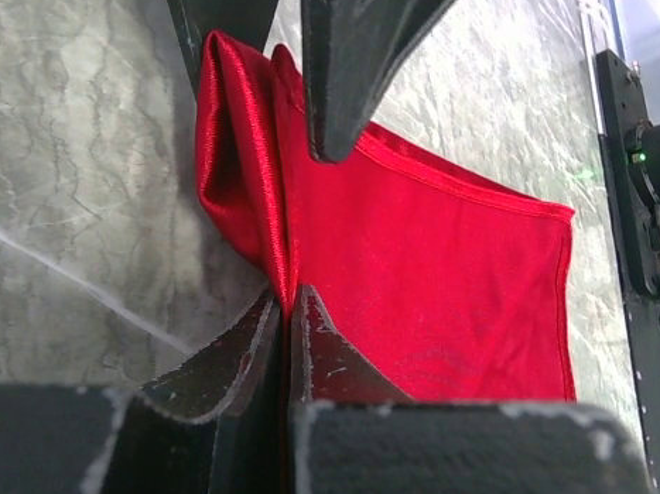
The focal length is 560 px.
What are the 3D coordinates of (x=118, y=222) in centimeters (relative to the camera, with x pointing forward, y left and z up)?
(14.6, 5.7, 0.7)

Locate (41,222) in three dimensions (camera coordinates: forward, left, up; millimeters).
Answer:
(133, 71, 6)

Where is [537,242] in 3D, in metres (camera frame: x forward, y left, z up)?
(0.285, -0.106, 0.003)

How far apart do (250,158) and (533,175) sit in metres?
0.225

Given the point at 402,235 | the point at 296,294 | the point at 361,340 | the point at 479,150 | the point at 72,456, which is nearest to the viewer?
the point at 72,456

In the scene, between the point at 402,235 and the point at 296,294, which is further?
the point at 402,235

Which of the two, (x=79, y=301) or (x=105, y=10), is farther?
(x=105, y=10)

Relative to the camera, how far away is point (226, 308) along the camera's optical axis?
0.535 ft

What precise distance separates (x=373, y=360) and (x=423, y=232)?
0.202 ft

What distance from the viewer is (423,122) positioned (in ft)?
0.835

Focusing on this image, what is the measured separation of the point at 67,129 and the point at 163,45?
0.044 metres

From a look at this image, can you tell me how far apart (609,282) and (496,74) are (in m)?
0.153

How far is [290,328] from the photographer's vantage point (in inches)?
4.50

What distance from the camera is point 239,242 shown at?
16.2cm

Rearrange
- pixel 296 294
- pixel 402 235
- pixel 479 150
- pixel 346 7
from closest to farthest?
pixel 346 7 → pixel 296 294 → pixel 402 235 → pixel 479 150

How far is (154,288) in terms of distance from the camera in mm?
149

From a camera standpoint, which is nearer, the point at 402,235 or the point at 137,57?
the point at 137,57

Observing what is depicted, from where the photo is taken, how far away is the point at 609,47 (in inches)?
18.55

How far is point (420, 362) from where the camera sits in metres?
0.209

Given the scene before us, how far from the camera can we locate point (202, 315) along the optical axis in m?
0.157

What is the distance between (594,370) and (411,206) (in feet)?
0.557

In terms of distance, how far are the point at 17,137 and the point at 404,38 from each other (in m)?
0.099

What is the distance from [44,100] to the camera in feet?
0.456
